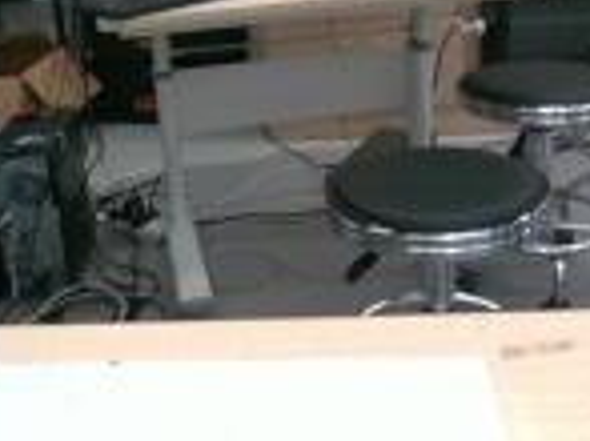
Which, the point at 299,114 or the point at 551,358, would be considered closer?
the point at 551,358

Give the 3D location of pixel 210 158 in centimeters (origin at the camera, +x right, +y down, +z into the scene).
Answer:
(-26.3, -19.4, 267.8)

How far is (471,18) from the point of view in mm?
2369

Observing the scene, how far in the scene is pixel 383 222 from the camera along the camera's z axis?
1182mm

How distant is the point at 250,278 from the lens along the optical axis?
194.7 cm

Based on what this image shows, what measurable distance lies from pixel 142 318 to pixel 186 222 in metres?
0.270

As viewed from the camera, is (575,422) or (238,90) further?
(238,90)

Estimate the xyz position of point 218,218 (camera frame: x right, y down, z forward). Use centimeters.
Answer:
(-20.1, -0.8, 226.8)

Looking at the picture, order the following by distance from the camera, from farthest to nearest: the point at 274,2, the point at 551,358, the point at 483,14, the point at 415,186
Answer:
the point at 483,14
the point at 274,2
the point at 415,186
the point at 551,358

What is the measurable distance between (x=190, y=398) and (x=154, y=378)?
0.091ft

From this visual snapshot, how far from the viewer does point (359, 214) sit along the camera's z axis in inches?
47.74

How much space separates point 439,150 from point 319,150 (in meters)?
1.309

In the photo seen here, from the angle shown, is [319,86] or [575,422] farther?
[319,86]

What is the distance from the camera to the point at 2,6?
10.114ft

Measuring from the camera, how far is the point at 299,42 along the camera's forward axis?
2.643 m

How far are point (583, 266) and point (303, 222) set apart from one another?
2.188 feet

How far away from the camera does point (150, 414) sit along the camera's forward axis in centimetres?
43.6

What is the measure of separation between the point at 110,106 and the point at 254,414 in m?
2.702

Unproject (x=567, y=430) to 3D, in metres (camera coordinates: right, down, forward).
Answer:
(0.133, 0.103, 0.444)

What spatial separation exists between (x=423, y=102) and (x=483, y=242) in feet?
2.989

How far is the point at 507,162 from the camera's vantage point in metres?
1.339

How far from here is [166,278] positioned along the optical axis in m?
1.954

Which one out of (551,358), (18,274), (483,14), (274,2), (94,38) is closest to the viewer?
(551,358)
